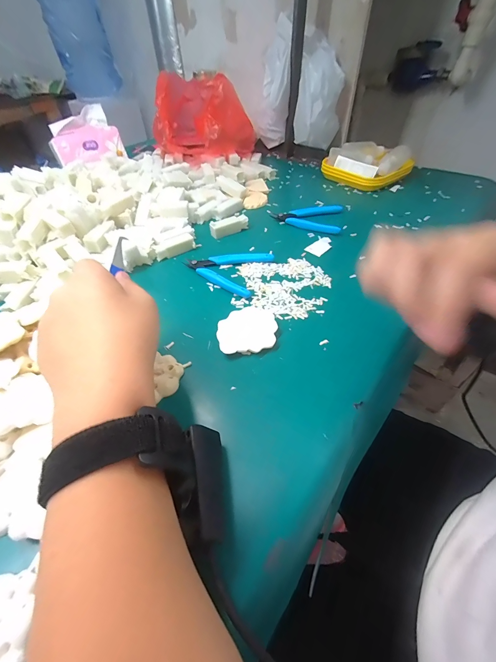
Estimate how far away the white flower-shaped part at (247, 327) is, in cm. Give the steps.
Edge pixels: (217, 329), (277, 329)
Actual size ≈ 6.5 cm
Size in the image = 277 − 217 = 60 px
Focal length ≈ 280 px
Depth = focal length × actual size ÷ size in the image = 280 × 6.5 ÷ 60 = 30.3 cm
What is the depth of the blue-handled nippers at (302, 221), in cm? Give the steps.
Edge pixels: (271, 215), (343, 208)
Actual size ≈ 12.2 cm
Size in the image = √((343 − 271)² + (215 − 208)²) = 72 px
Depth = focal length × actual size ÷ size in the image = 280 × 12.2 ÷ 72 = 47.4 cm
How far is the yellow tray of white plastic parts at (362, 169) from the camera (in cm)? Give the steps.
Edge pixels: (321, 161), (411, 171)
Actual size ≈ 18.5 cm
Size in the image = √((411 − 321)² + (171 − 161)²) = 91 px
Depth = focal length × actual size ÷ size in the image = 280 × 18.5 ÷ 91 = 56.9 cm
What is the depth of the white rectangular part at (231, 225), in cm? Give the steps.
Edge pixels: (210, 231), (248, 221)
Actual size ≈ 6.5 cm
Size in the image = √((248 − 210)² + (231 − 221)²) = 39 px
Depth = focal length × actual size ÷ size in the image = 280 × 6.5 ÷ 39 = 46.7 cm
